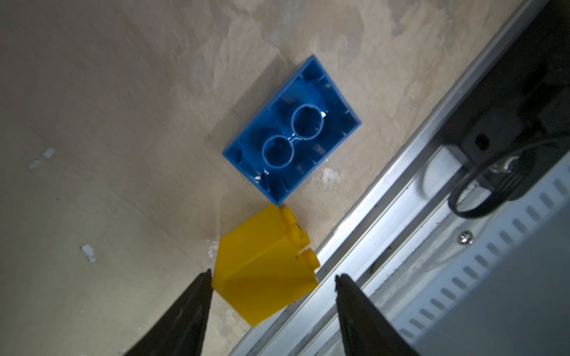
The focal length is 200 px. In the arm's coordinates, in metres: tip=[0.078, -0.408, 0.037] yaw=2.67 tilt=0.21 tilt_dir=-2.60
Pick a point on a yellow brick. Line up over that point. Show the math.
Yellow brick: at (261, 271)
Spot straight below the gripper: (273, 287)
Offset right in the picture ≈ -0.005 m
Offset up in the picture ≈ 0.013 m
Picture right, in the arm's axes = (cos(yaw), sin(yaw)) = (cos(2.67), sin(2.67)) = (-0.891, 0.454)
Picture up, in the arm's axes = (-sin(yaw), cos(yaw)) = (-0.454, -0.891)
Move = offset right × picture right + offset up × picture up = -0.005 × (-0.891, 0.454) + 0.013 × (-0.454, -0.891) = (-0.001, -0.014) m
Target = tip + move = (0.078, -0.408) + (-0.001, -0.014) = (0.077, -0.422) m
Length of the move = √((-0.001)² + (-0.014)²) = 0.014 m
Lined up before the move (within 0.02 m)? 0.014 < 0.02, so yes
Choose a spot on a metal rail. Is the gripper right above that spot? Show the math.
Metal rail: at (385, 222)
Spot straight below the gripper: (273, 287)
Offset right in the picture ≈ 0.072 m
Offset up in the picture ≈ 0.013 m
Picture right, in the arm's axes = (cos(yaw), sin(yaw)) = (cos(2.67), sin(2.67)) = (-0.891, 0.454)
Picture up, in the arm's axes = (-sin(yaw), cos(yaw)) = (-0.454, -0.891)
Move = offset right × picture right + offset up × picture up = 0.072 × (-0.891, 0.454) + 0.013 × (-0.454, -0.891) = (-0.070, 0.021) m
Target = tip + move = (0.078, -0.408) + (-0.070, 0.021) = (0.008, -0.387) m
Length of the move = √((-0.070)² + 0.021²) = 0.073 m
Lined up (within 0.02 m)? 0.073 ≥ 0.02, so no
